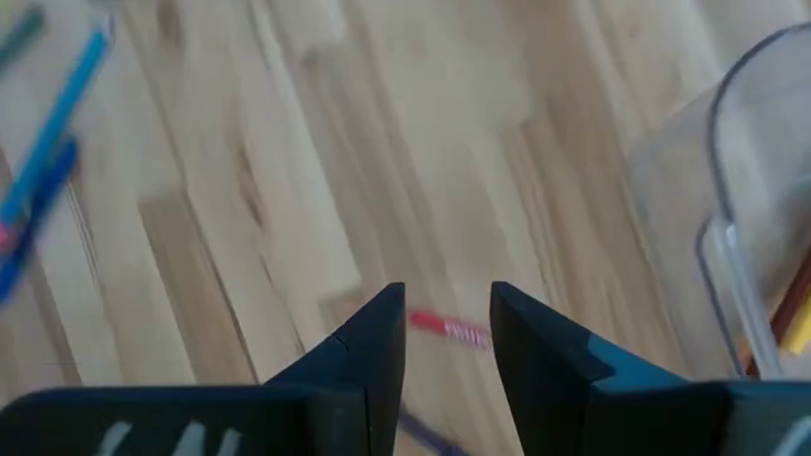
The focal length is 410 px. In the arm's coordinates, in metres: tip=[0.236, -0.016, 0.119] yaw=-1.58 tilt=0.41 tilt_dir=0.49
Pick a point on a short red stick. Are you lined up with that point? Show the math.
Short red stick: pixel (450, 331)
Going straight down, the gripper lands at: (478, 262)
Error right in the picture ≈ -0.016 m
Error up in the picture ≈ -0.041 m
Picture right, in the arm's axes = (cos(yaw), sin(yaw)) = (cos(-1.58), sin(-1.58)) = (-0.009, -1.000)
Picture up, in the arm's axes = (-sin(yaw), cos(yaw)) = (1.000, -0.009)
Move = error right * picture right + error up * picture up = -0.016 * (-0.009, -1.000) + (-0.041) * (1.000, -0.009) = (-0.041, 0.016) m
Target = tip + move = (0.236, -0.016) + (-0.041, 0.016) = (0.195, 0.000) m
Length of the move = sqrt((-0.041)^2 + 0.016^2) = 0.044 m
Lined up (within 0.02 m)? 0.044 >= 0.02, so no
